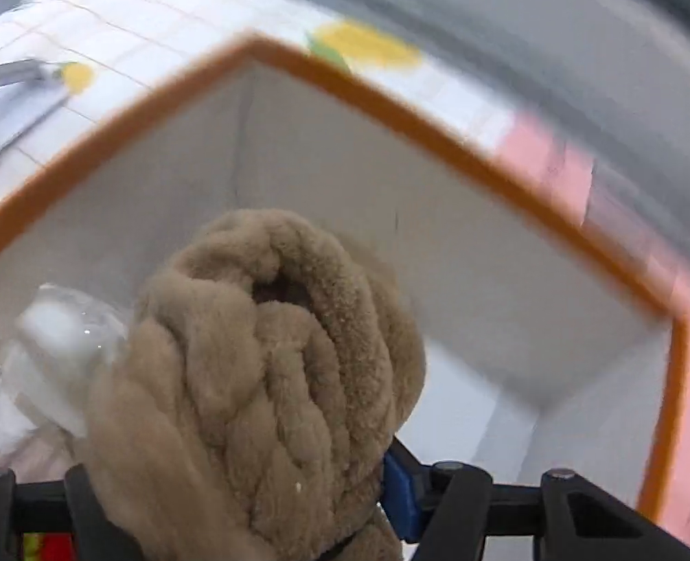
The point at 601,449 to the point at 632,52, how far? Report lengths in meters. Digits only.
1.409

What's the range from the camera to the point at 128,218? Report lengths in meters. Digits only.
0.188

dist the point at 654,465 to the point at 625,391? Report lengths in meters. Digits only.
0.047

Quick one: depth of the point at 601,449? Report lengths in meters. Digits only.
0.181

The point at 625,391 is how far from the camera? Report lengths in meters. Digits only.
0.188

how far is it the point at 128,218 to the point at 539,28
Report lengths in meters. Digits only.
1.455

